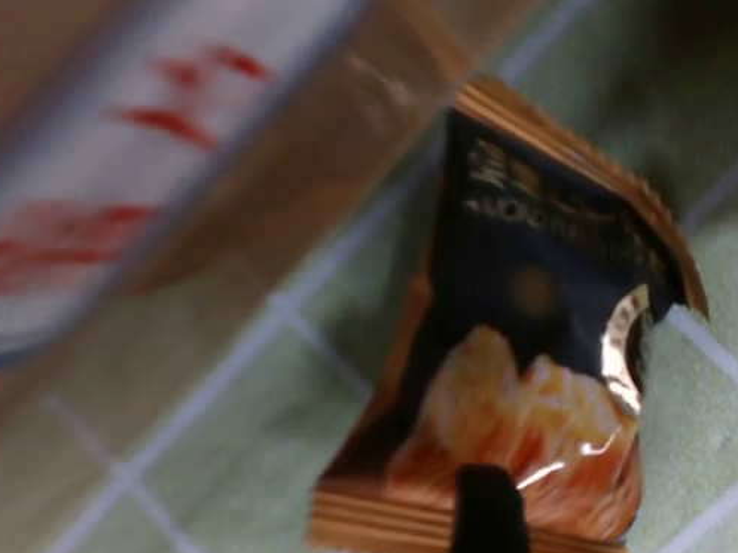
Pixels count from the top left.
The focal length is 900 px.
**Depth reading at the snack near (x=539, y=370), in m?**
0.137 metres

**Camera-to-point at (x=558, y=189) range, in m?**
0.148 metres

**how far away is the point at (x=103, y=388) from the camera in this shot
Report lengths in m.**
0.179 metres

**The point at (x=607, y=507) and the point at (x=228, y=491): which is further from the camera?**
The point at (x=228, y=491)

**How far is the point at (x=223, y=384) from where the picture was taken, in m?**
0.178 metres

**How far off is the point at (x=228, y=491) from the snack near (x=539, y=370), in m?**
0.074 metres

